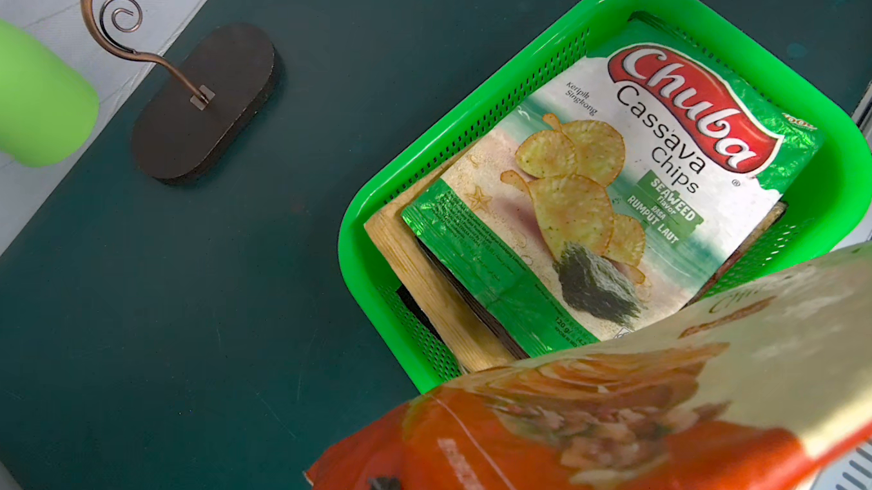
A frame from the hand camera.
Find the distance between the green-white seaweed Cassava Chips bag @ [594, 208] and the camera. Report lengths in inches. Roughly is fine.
The camera is 13 in from the green-white seaweed Cassava Chips bag @ [594, 208].

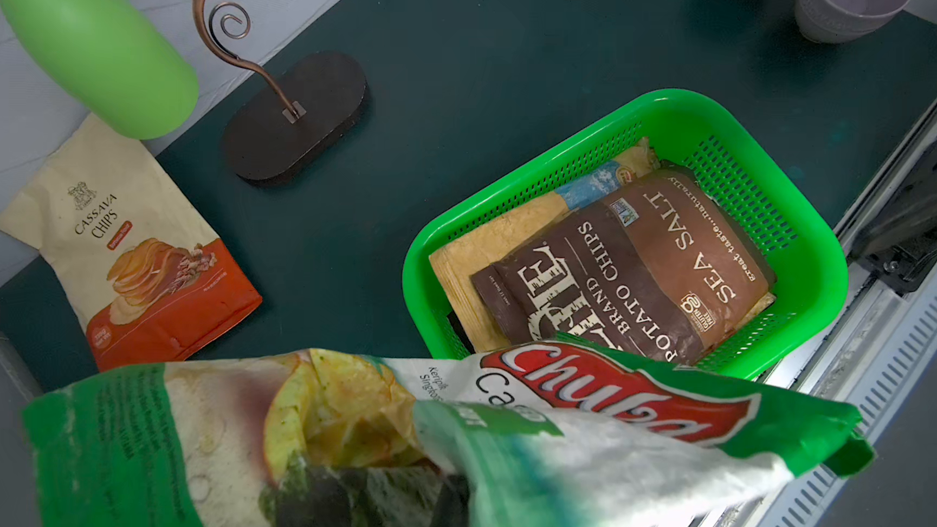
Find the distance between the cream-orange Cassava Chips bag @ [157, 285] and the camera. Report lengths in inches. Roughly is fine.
The camera is 17 in from the cream-orange Cassava Chips bag @ [157, 285].

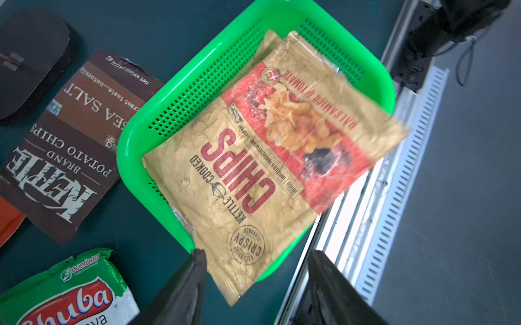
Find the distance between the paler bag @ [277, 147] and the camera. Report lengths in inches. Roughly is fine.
The camera is 10 in from the paler bag @ [277, 147].

